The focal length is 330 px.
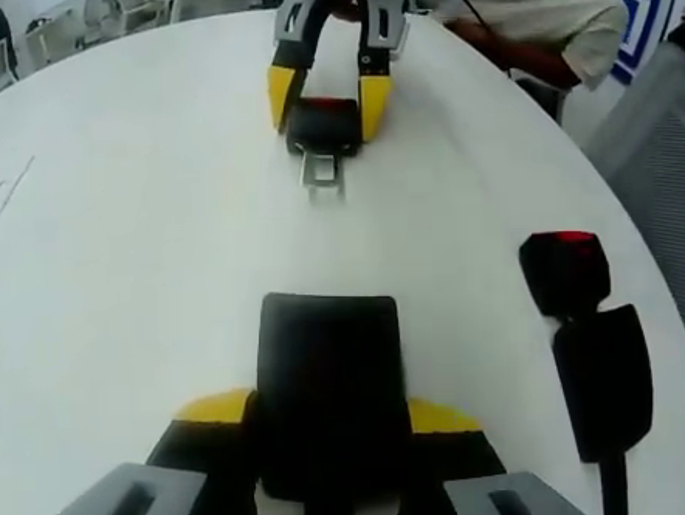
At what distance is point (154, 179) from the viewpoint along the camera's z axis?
0.194m

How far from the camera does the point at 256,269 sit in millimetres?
161

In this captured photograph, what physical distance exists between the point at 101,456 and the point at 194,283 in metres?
0.100

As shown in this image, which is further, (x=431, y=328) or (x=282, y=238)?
(x=282, y=238)

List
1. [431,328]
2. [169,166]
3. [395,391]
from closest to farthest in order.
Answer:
[395,391] → [431,328] → [169,166]

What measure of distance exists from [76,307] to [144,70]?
345 mm

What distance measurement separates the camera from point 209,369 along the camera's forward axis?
12.8 centimetres

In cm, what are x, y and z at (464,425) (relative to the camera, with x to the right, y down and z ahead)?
(3.7, 5.1, 8.5)

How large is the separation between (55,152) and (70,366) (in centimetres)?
22.8

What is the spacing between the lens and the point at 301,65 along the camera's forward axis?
21.2 centimetres

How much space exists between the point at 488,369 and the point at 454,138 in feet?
0.607

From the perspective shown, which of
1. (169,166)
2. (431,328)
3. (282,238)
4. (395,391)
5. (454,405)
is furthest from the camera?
(169,166)

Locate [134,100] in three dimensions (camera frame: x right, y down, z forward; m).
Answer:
(-0.218, -0.164, 0.265)

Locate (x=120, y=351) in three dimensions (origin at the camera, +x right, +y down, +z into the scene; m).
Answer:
(-0.105, 0.046, 0.126)

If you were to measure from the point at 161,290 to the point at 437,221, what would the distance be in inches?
6.24

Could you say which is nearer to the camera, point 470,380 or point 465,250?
point 470,380

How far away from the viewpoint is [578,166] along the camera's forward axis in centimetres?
25.1

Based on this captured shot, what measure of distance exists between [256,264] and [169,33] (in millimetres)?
561

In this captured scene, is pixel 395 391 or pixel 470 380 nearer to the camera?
pixel 395 391

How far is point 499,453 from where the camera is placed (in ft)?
0.375

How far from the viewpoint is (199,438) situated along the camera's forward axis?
0.243 ft

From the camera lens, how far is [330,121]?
0.205m

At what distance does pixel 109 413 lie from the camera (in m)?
0.108
